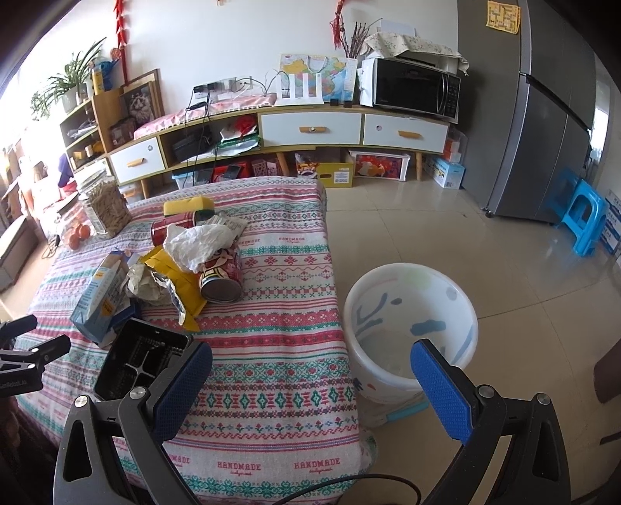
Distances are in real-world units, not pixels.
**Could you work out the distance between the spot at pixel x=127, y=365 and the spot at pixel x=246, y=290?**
18.2 centimetres

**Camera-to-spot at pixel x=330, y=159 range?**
116.8 centimetres

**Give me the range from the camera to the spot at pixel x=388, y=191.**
111.9 centimetres

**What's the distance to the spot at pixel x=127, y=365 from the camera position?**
19.7 centimetres

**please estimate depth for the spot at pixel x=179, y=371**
7.7 centimetres

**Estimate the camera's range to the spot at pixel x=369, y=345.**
45.3 centimetres

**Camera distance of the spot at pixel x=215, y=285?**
25.8 centimetres

